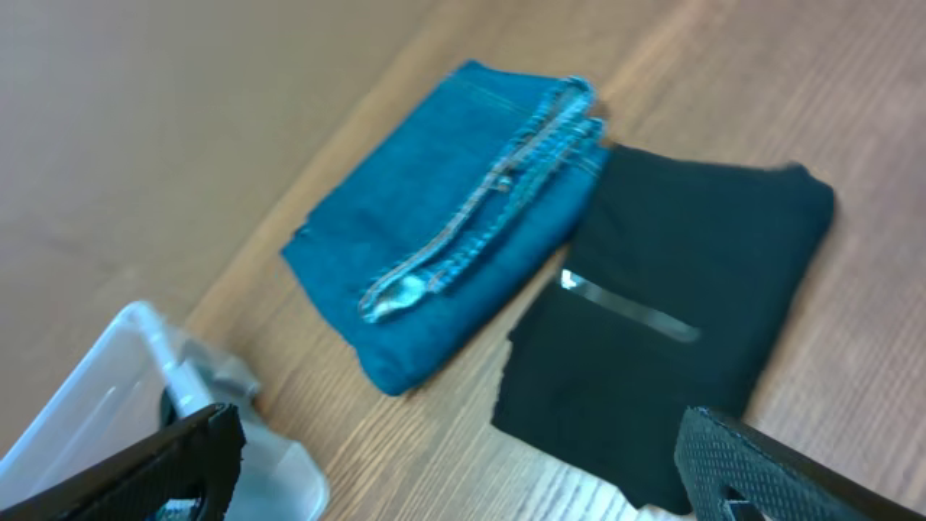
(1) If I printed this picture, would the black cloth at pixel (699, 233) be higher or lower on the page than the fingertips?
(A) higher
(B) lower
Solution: A
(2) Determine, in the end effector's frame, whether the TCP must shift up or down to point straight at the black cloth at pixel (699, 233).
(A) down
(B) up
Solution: A
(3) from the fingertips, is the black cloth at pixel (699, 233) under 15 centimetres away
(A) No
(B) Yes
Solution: A
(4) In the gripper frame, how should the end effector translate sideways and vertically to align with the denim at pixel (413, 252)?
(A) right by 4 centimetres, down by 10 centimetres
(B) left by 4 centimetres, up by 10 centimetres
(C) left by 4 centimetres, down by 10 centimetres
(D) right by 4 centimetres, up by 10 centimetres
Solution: C
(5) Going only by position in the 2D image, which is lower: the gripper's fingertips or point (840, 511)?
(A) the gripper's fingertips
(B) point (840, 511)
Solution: B
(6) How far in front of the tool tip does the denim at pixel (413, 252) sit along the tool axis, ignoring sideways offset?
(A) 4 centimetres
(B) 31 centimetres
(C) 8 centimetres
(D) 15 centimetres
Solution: B
